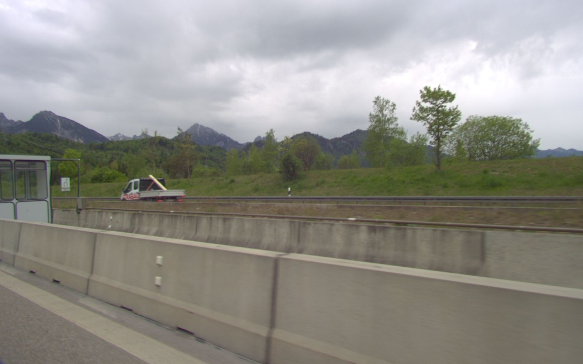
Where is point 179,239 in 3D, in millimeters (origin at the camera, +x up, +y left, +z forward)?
(-1581, 3146, 9895)

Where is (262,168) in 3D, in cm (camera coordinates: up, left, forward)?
(166, 374, 4603)

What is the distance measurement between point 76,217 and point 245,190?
2260 cm

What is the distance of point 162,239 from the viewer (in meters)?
10.3

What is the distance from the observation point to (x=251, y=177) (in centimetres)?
4157

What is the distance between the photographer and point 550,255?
5.05 metres

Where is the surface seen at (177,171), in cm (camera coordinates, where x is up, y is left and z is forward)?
(148, 1730, 5375)

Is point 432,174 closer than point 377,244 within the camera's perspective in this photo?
No

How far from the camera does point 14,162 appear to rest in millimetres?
12513

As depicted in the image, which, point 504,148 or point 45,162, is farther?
point 504,148

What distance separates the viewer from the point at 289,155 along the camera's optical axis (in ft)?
114

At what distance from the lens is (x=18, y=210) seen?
12.6 metres

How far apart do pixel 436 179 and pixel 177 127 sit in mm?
39634

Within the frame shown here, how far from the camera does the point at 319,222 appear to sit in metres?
7.27

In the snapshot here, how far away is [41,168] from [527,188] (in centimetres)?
2539

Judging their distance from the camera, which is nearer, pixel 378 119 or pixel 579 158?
pixel 579 158

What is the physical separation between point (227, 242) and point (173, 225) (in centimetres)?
244

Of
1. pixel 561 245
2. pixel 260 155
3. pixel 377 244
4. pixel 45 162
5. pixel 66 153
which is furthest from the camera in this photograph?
pixel 66 153

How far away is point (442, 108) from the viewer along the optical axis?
1103 inches

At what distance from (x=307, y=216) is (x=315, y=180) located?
26.0 metres

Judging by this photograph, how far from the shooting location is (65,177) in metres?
55.7

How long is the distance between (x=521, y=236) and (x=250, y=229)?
5367 mm

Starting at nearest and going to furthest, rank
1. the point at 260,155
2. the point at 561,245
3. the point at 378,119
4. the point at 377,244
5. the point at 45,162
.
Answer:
the point at 561,245 → the point at 377,244 → the point at 45,162 → the point at 378,119 → the point at 260,155
